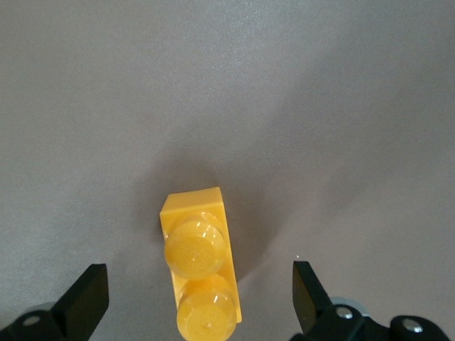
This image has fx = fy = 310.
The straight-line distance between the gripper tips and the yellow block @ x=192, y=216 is 3 cm.
